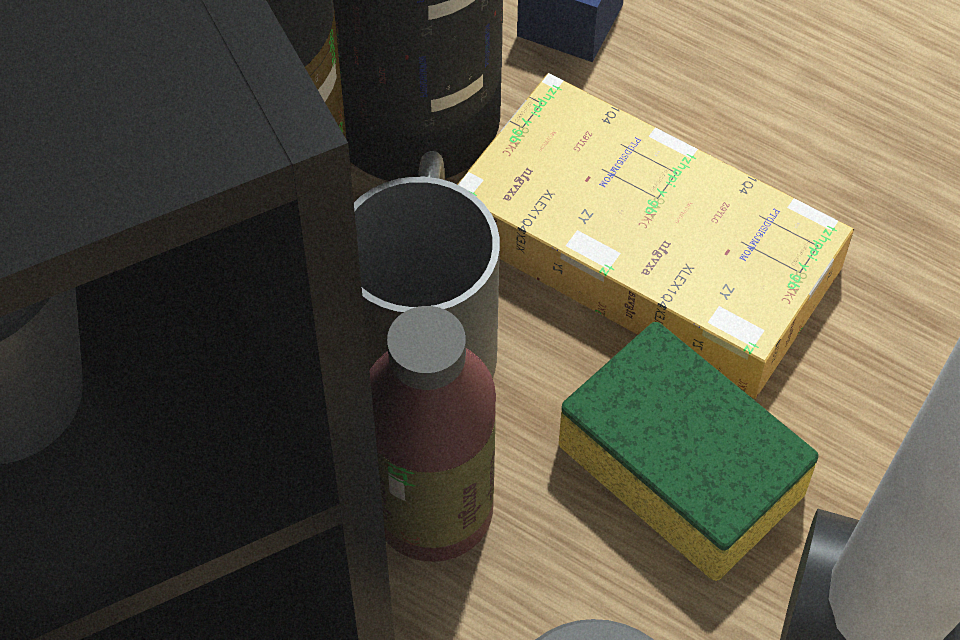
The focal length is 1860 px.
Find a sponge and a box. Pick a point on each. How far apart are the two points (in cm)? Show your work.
Sponge: pixel (686, 449), depth ~ 80.8 cm
Box: pixel (656, 230), depth ~ 87.3 cm
Gap in the image plane ~ 9.8 cm
Depth gap = 87.3 - 80.8 = 6.5 cm
Distance = sqrt(gap in the image plane**2 + depth gap**2) = sqrt(9.8**2 + 6.5**2) = 11.8 cm
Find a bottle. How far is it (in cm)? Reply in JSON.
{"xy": [433, 437], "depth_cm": 73.1}
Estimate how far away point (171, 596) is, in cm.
60.9
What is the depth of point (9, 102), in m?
0.461
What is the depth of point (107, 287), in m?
0.656
